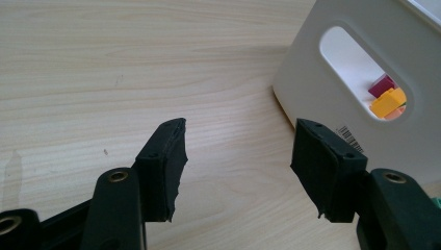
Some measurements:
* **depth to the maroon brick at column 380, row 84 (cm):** 32
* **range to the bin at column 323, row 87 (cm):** 19
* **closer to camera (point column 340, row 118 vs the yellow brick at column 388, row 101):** point column 340, row 118
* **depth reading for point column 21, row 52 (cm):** 22
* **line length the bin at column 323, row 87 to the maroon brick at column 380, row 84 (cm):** 19
